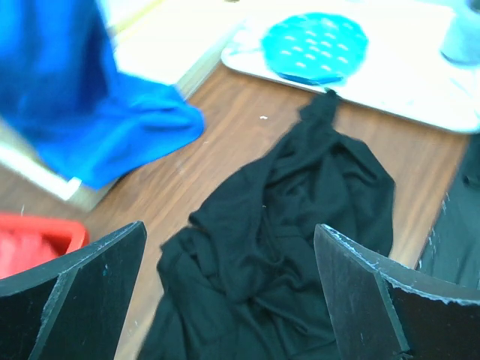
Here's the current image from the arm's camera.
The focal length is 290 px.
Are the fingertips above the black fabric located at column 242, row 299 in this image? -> Yes
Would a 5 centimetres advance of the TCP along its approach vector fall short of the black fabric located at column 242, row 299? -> No
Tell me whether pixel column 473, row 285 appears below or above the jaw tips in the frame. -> Below
